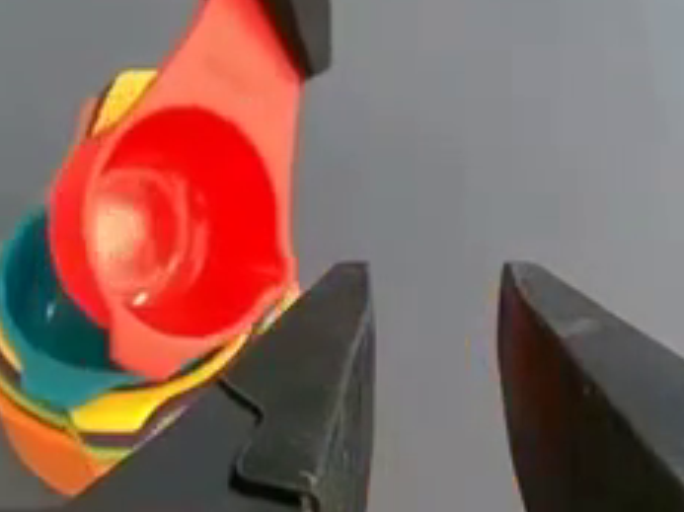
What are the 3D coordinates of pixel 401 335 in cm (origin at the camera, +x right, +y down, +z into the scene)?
(2.1, 2.7, 34.1)

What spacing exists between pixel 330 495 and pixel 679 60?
428 millimetres

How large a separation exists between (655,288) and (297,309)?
0.295 metres

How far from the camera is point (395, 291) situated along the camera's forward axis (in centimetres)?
35.2

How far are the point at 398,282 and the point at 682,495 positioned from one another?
28.9 centimetres

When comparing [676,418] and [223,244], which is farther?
[223,244]

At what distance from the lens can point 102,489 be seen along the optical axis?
64mm

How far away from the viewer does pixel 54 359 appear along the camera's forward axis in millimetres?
254

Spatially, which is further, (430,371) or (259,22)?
(430,371)

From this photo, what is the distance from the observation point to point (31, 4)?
0.426 m

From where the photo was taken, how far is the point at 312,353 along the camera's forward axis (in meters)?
0.084

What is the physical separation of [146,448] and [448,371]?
0.273m

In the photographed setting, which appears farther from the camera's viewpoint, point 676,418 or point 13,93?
point 13,93

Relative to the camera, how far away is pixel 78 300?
25.4 cm

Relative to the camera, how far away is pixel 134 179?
26.9 cm

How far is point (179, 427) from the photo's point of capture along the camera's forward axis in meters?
0.071

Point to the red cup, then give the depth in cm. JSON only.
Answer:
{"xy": [164, 229], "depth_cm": 27.3}

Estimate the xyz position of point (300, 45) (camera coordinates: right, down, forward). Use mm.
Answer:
(-12, -60, 275)
